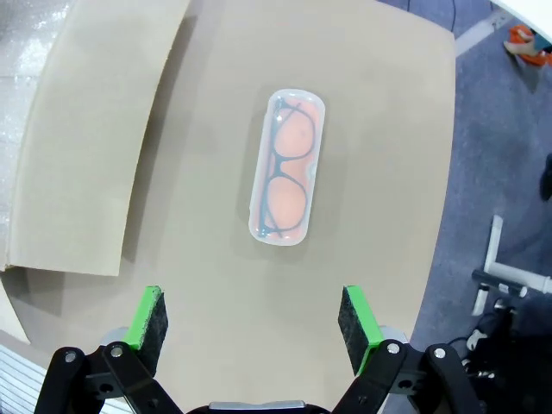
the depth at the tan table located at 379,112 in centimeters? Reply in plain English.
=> The camera is 33.9 centimetres from the tan table located at 379,112.
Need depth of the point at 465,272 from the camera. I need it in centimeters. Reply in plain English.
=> I'd estimate 124.5 centimetres.
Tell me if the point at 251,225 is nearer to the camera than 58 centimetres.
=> Yes.
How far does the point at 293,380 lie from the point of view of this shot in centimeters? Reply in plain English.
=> Around 34.5 centimetres.
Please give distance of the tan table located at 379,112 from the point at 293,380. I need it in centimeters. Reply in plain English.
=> roughly 33.8 centimetres
